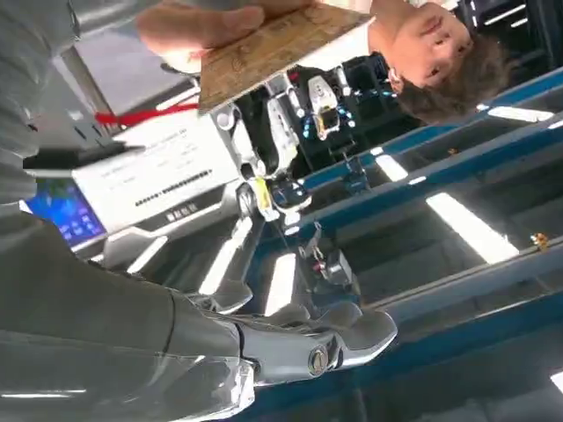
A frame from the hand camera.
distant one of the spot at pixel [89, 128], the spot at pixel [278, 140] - The spot at pixel [278, 140]
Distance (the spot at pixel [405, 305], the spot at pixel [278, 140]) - 4 feet
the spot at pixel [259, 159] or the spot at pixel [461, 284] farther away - The spot at pixel [461, 284]
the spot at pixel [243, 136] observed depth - 6 feet
